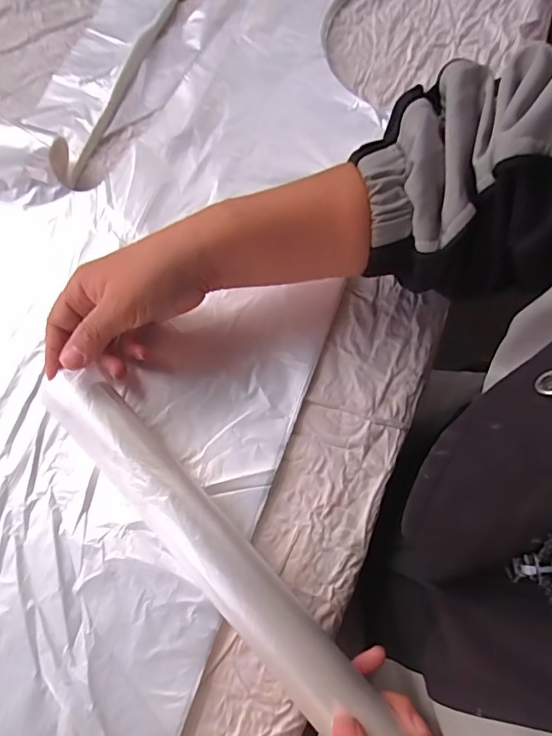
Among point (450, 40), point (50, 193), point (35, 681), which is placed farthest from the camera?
point (450, 40)

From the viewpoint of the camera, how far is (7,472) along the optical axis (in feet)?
0.995

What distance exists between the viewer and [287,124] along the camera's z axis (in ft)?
1.453

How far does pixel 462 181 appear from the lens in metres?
0.287

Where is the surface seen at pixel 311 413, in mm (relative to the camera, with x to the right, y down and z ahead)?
(24, 37, 346)

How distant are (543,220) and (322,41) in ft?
1.015

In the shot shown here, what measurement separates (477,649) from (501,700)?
0.073ft

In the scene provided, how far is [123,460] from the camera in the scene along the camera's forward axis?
281mm

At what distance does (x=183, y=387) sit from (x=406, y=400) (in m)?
0.166

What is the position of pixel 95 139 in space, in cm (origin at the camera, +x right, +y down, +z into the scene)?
(-15.7, -18.8, 42.3)

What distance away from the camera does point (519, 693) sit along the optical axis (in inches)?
7.11

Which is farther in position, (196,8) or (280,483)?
(196,8)

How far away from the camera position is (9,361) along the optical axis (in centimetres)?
33.7

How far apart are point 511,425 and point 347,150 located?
322mm

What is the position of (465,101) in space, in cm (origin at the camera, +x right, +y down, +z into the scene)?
(10.0, -13.9, 29.4)

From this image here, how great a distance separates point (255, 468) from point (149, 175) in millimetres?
258

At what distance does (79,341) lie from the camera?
0.281 metres

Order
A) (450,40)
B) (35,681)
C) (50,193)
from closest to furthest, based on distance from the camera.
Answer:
(35,681) < (50,193) < (450,40)

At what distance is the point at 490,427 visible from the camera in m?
0.173

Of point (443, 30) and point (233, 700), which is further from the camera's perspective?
point (443, 30)

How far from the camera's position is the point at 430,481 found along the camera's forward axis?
0.595ft

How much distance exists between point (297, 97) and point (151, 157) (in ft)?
0.452

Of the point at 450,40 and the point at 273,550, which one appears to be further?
the point at 450,40
